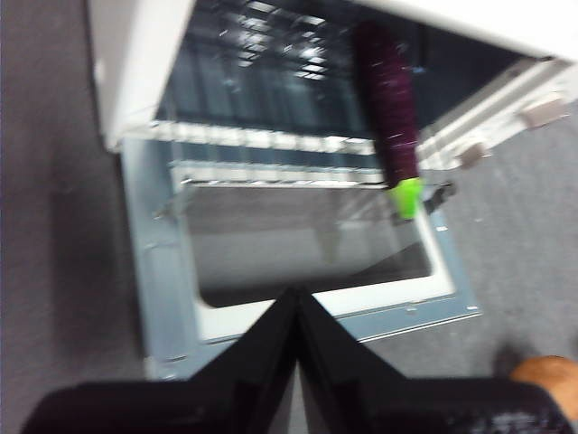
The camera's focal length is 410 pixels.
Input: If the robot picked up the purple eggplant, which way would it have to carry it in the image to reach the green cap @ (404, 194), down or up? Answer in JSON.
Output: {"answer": "down"}
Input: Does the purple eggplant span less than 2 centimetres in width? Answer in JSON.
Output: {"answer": false}
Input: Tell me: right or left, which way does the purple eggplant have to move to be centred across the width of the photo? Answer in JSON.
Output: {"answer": "left"}
